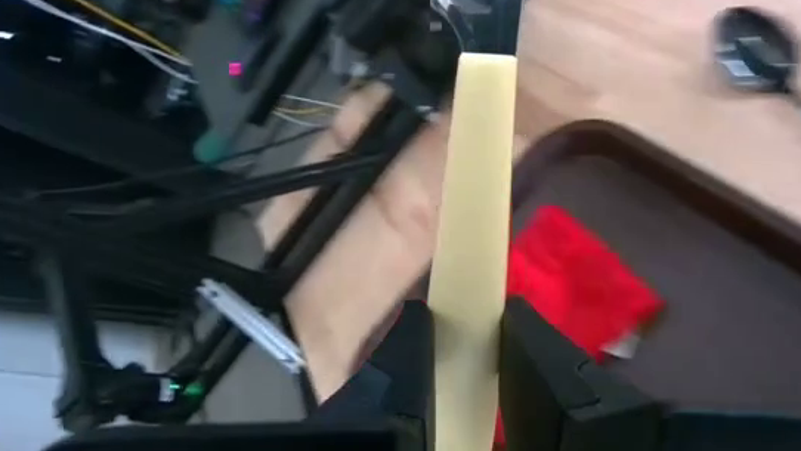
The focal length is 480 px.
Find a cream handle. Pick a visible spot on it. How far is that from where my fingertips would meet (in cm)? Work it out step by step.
Where the fingertips would meet: pixel (461, 319), depth ≈ 10.9 cm
Cream handle: pixel (469, 235), depth ≈ 10.3 cm
Ahead = object depth - fingertip depth = 10.3 - 10.9 = -0.6 cm
Right of the fingertips ≈ 0.1 cm
Down from the fingertips ≈ -1.9 cm
Total distance = sqrt(ahead^2 + right^2 + down^2) = sqrt((-0.6)^2 + 0.1^2 + (-1.9)^2) = 2.0 cm
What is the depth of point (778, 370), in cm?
26.5
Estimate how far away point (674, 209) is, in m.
0.336
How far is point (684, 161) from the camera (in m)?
0.341
